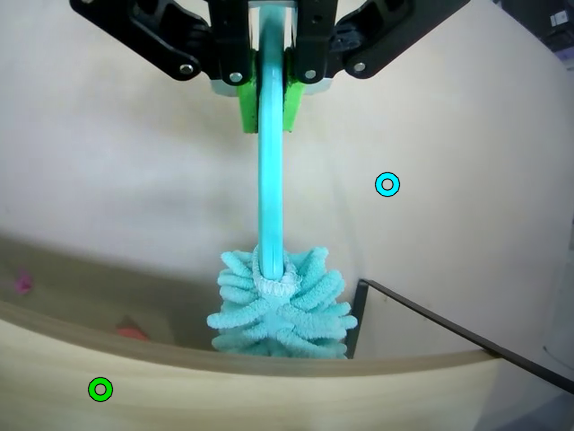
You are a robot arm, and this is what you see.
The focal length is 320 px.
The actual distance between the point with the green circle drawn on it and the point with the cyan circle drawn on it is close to 0.270 meters.
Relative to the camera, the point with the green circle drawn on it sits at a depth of 0.087 meters.
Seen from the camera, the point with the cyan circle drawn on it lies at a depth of 0.289 meters.
